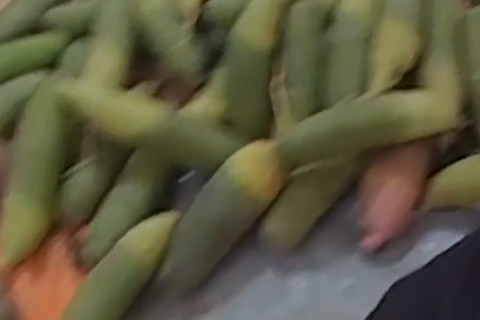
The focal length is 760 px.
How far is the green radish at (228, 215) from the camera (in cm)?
79.4
